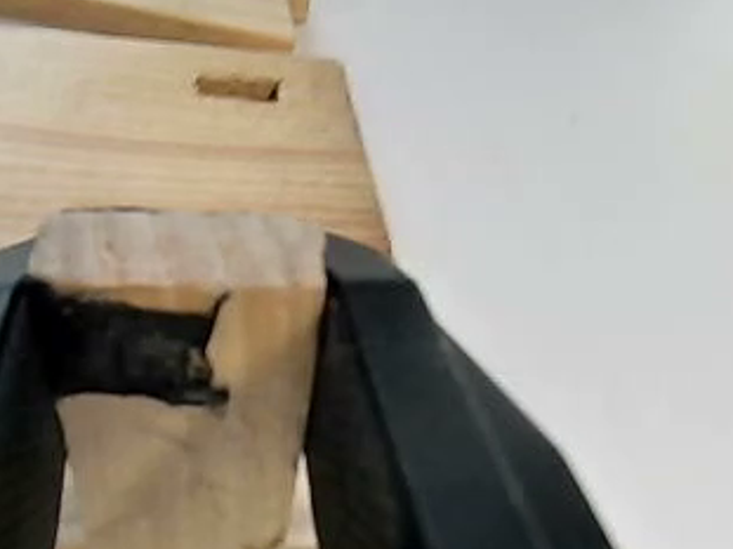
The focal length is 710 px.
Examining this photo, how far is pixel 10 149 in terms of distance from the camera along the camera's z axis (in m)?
0.230

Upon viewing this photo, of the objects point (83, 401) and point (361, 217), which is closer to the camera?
point (83, 401)

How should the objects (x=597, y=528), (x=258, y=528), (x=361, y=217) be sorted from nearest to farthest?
(x=597, y=528) → (x=258, y=528) → (x=361, y=217)

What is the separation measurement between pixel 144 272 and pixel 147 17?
0.832 ft

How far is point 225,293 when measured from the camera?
0.075m

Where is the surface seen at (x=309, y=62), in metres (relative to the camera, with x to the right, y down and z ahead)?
(-0.023, -0.091, 0.303)

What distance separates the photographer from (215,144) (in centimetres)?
26.3

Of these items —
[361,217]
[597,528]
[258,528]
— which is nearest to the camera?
[597,528]

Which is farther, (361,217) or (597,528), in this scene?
(361,217)

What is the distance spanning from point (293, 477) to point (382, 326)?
0.101 feet

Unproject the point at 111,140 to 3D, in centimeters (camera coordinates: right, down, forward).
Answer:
(-9.2, -4.9, 24.7)

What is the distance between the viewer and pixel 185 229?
0.081m

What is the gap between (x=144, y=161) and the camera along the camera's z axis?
0.248 meters

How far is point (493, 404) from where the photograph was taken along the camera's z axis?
7.0cm

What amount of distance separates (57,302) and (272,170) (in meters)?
0.197

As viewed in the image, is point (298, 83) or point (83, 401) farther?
point (298, 83)

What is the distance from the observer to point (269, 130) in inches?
10.83

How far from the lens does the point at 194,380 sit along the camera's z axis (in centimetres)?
8.1

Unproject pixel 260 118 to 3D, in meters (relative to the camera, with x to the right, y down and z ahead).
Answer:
(-0.041, -0.061, 0.276)

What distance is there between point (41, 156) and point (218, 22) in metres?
0.108

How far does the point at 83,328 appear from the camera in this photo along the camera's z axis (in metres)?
0.075

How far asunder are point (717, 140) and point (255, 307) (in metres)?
0.391
